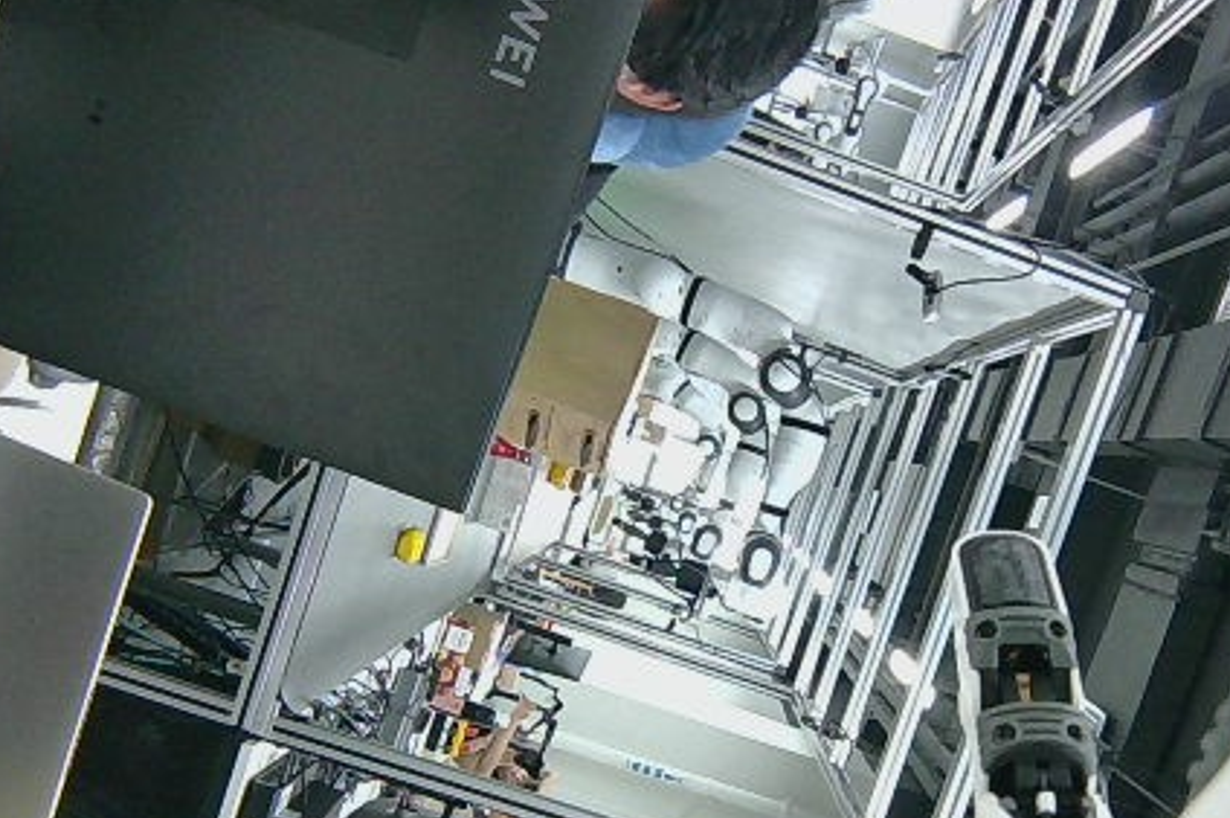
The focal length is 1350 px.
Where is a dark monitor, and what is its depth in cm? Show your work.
Pixel: (268, 175)
Endpoints: (1, 8), (572, 201)
Size in pixels = √((572 − 1)² + (201 − 8)²) = 603 px
True size ≈ 31.6 cm
Depth = focal length × true size ÷ size in pixels = 1350 × 31.6 ÷ 603 = 70.7 cm
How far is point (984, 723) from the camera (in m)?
0.22
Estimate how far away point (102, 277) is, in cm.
70.5
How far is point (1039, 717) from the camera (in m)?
0.21
